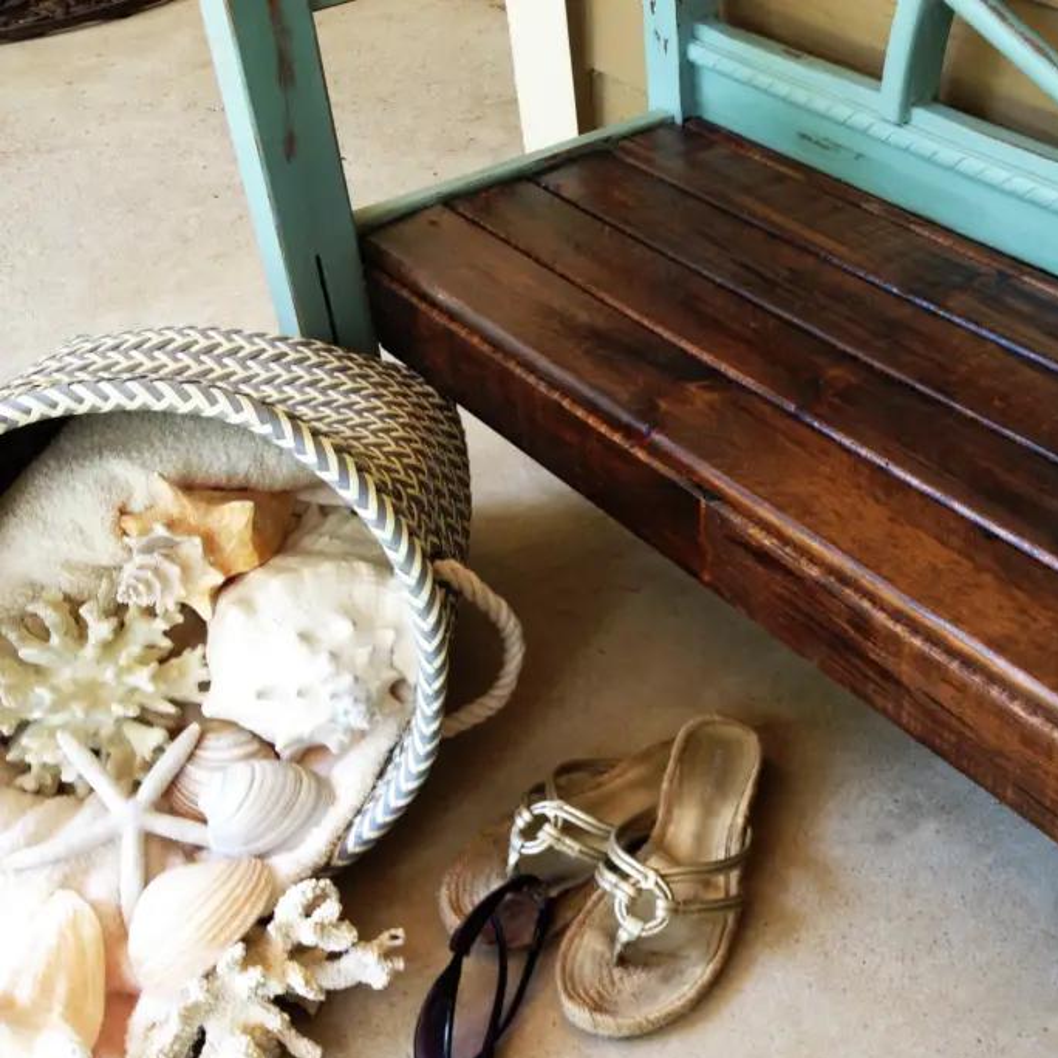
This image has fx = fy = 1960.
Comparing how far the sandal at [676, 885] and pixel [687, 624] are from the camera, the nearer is the sandal at [676, 885].
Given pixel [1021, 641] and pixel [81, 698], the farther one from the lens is pixel [81, 698].
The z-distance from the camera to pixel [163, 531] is 1.26 m.
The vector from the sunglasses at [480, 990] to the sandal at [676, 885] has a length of 0.14 m.
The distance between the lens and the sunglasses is 1.26 m.
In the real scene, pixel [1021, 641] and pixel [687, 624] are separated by 0.49 m, point to point.
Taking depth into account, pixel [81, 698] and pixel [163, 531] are 0.13 m apart.
